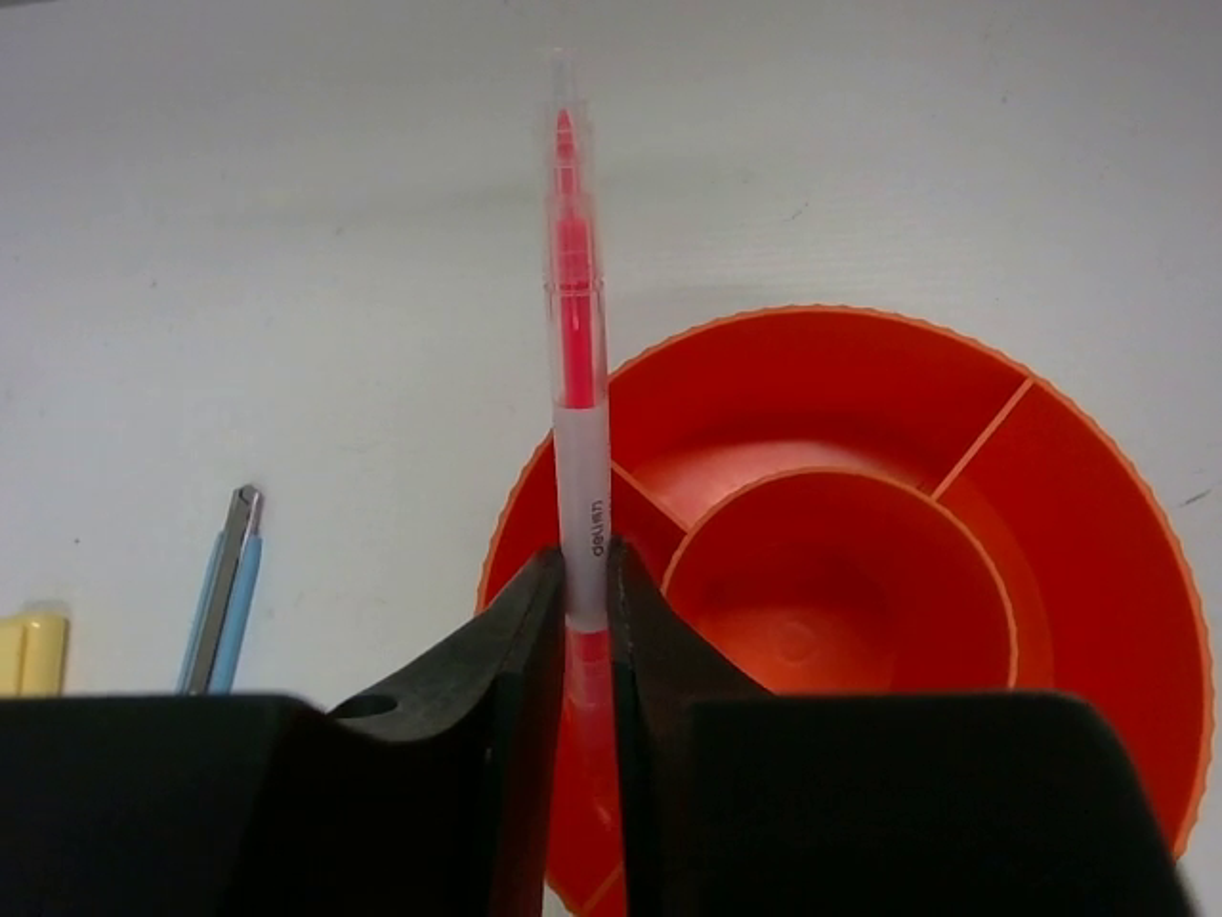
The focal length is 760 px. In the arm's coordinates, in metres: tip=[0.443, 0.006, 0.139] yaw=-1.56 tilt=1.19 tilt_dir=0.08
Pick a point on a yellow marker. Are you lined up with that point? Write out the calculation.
Yellow marker: at (35, 635)
Spot straight below the gripper: (588, 561)
Gap right in the image ≈ -0.228 m
Gap up in the image ≈ -0.002 m
Image right, in the arm's axes = (cos(yaw), sin(yaw)) = (cos(-1.56), sin(-1.56)) = (0.011, -1.000)
Image up, in the arm's axes = (-sin(yaw), cos(yaw)) = (1.000, 0.011)
Move = gap right × image right + gap up × image up = -0.228 × (0.011, -1.000) + (-0.002) × (1.000, 0.011) = (-0.005, 0.228) m
New position = tip + move = (0.443, 0.006) + (-0.005, 0.228) = (0.438, 0.234) m
Length of the move = √((-0.005)² + 0.228²) = 0.228 m
Lined up (within 0.02 m)? 0.228 ≥ 0.02, so no
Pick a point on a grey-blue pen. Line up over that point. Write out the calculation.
Grey-blue pen: at (226, 593)
Spot straight below the gripper: (588, 561)
Gap right in the image ≈ -0.157 m
Gap up in the image ≈ 0.013 m, ignoring height (the point only appears below the landing spot because of the viewpoint)
Image right, in the arm's axes = (cos(yaw), sin(yaw)) = (cos(-1.56), sin(-1.56)) = (0.011, -1.000)
Image up, in the arm's axes = (-sin(yaw), cos(yaw)) = (1.000, 0.011)
Move = gap right × image right + gap up × image up = -0.157 × (0.011, -1.000) + 0.013 × (1.000, 0.011) = (0.011, 0.157) m
New position = tip + move = (0.443, 0.006) + (0.011, 0.157) = (0.454, 0.163) m
Length of the move = √(0.011² + 0.157²) = 0.157 m
Lined up before moving (within 0.02 m)? 0.157 ≥ 0.02, so no
